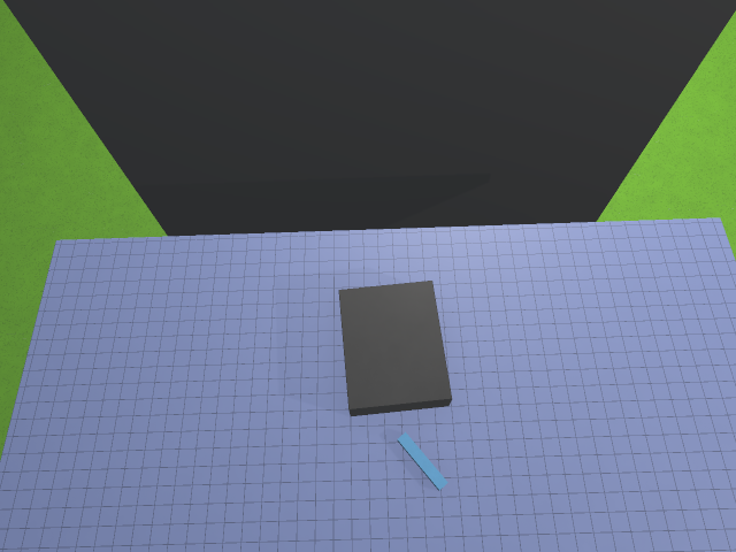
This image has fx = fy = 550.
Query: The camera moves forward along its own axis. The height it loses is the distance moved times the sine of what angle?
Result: about 64 deg
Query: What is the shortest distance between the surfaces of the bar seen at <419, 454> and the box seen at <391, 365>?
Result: about 33 millimeters
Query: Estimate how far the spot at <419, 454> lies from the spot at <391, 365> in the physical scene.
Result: about 132 millimeters
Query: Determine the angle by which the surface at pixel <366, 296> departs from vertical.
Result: about 90 deg
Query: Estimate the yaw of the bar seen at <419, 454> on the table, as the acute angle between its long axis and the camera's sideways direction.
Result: about 50 deg
